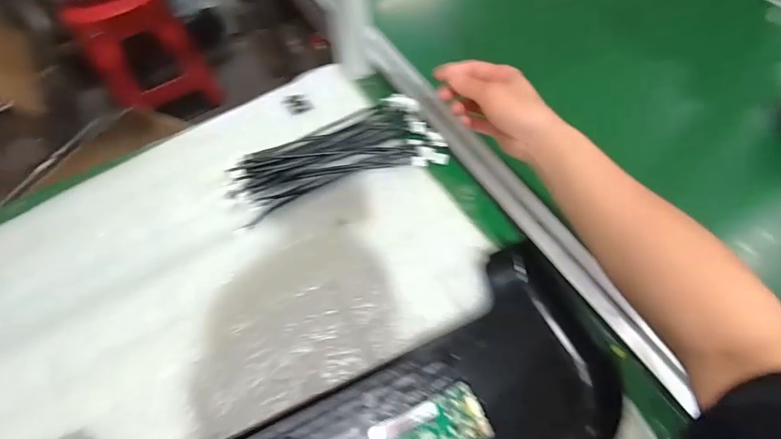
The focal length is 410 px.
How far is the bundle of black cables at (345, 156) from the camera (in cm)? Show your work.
Edge pixels: (227, 195), (433, 129)
Real size: about 27.7 cm
Size in pixels = sqrt((433 - 227)^2 + (195 - 129)^2) = 216 px
Distance = focal length * real size / size in pixels = 410 * 27.7 / 216 = 52.6 cm
